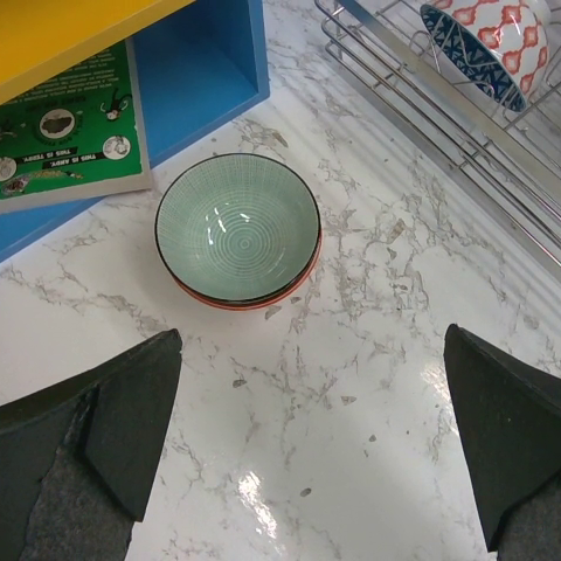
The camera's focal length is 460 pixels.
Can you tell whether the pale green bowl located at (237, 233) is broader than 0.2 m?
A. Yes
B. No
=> B. No
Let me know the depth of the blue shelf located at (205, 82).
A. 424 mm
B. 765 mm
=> A. 424 mm
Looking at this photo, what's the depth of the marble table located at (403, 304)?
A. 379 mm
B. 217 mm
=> A. 379 mm
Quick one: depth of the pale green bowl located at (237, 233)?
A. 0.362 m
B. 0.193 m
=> A. 0.362 m
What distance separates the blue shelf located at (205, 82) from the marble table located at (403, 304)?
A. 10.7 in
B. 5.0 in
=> A. 10.7 in
